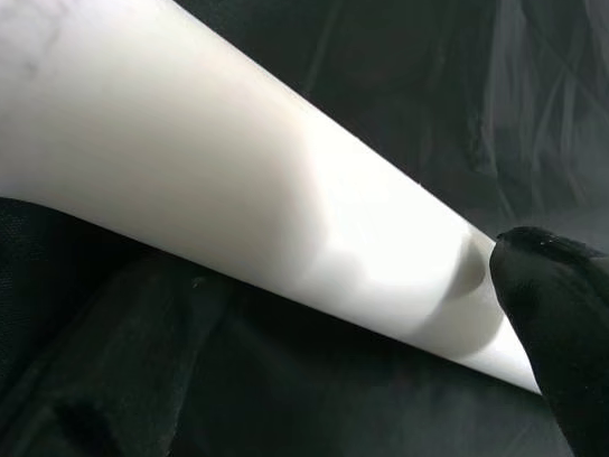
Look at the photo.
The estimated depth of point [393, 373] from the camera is 4.8 inches.
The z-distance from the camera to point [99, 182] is 2.4 inches.
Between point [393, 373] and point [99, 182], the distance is 3.6 inches.
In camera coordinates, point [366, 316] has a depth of 3.6 inches.
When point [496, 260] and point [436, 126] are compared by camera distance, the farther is point [436, 126].
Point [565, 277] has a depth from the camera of 2.8 inches.
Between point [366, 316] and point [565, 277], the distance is 1.5 inches.
